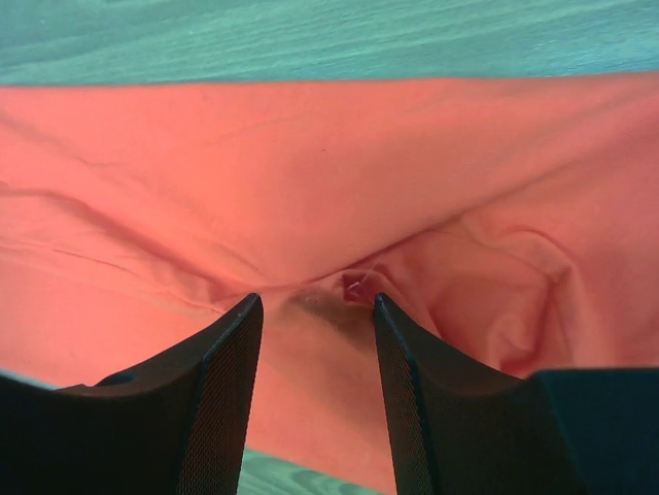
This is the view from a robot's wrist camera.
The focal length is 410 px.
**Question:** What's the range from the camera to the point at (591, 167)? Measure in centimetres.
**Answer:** 13.5cm

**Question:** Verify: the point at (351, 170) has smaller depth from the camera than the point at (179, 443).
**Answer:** no

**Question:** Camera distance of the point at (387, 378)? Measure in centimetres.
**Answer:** 11.4cm

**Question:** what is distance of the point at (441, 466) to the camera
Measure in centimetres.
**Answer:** 6.5cm

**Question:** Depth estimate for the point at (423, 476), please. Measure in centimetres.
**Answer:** 7.3cm

